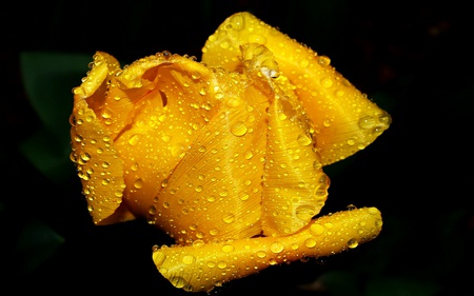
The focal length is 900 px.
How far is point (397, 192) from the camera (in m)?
0.271
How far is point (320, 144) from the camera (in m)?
0.226
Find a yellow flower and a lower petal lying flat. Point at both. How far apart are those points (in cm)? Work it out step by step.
Yellow flower: pixel (225, 152), depth ≈ 19.6 cm
Lower petal lying flat: pixel (264, 250), depth ≈ 20.0 cm
Difference across the image ≈ 2.3 cm
Depth difference = 20.0 - 19.6 = 0.4 cm
Straight-line distance = sqrt(difference across the image^2 + depth difference^2) = sqrt(2.3^2 + 0.4^2) = 2.3 cm
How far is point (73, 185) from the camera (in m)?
0.246
